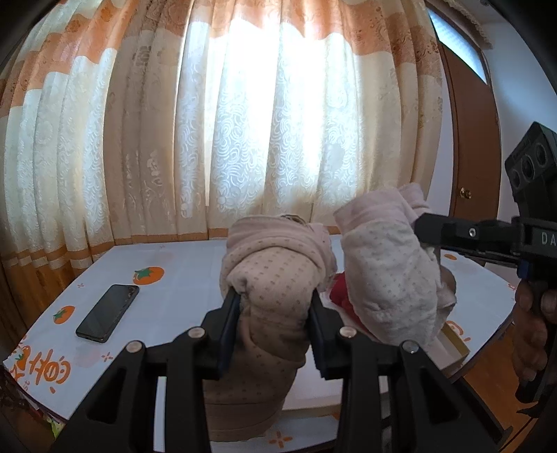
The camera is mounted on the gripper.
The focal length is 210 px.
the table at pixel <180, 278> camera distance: 40.5 centimetres
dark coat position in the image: Not in view
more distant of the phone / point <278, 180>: Point <278, 180>
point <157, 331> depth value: 25.5 centimetres
